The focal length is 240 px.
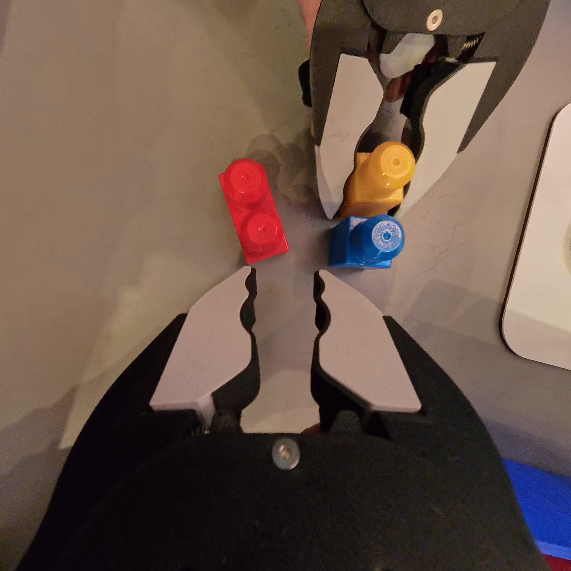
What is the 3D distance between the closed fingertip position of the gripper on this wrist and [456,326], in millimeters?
160

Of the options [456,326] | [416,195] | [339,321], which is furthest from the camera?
[456,326]

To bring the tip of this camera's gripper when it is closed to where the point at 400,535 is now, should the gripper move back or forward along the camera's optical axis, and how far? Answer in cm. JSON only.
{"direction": "back", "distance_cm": 10.5}

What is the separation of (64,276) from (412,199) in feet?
0.812

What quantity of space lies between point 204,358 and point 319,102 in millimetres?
136

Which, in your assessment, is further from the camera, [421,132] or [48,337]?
[48,337]

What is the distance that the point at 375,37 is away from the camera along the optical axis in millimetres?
114

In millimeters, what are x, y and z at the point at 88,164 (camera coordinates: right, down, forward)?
(-140, -86, 170)

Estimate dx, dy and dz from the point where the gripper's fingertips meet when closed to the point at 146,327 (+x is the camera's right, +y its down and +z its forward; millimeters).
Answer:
(-103, 39, 31)

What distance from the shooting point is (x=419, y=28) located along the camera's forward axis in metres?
0.102

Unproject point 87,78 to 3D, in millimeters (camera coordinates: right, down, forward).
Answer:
(-139, -146, 169)

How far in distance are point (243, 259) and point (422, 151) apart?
0.437 ft

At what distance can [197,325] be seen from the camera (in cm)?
8.8

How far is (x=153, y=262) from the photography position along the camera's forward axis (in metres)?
0.176

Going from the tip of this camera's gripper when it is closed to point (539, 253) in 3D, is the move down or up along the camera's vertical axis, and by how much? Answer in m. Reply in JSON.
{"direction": "up", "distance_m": 0.020}

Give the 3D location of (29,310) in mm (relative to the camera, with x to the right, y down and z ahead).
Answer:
(-179, 18, 168)

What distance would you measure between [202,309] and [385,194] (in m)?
0.124

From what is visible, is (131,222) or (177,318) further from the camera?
(131,222)

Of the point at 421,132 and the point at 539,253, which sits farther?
the point at 539,253

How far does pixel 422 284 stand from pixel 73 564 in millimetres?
222

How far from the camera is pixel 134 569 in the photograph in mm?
37

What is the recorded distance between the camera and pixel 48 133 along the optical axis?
0.167m

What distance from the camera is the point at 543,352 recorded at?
0.207m

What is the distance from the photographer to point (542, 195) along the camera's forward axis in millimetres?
204

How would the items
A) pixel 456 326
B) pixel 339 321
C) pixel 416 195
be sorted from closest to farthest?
pixel 339 321 < pixel 416 195 < pixel 456 326

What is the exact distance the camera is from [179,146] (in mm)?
176

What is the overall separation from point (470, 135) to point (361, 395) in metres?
0.156
